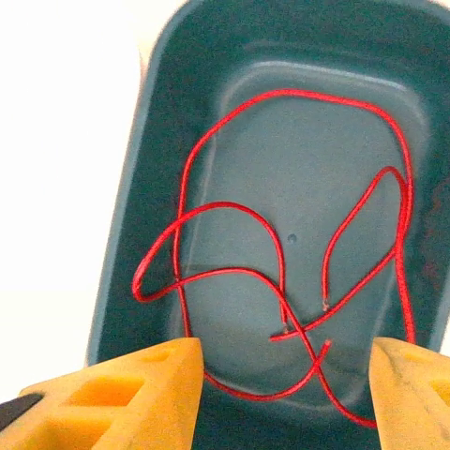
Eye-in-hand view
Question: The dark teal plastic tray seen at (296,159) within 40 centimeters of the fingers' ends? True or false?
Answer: true

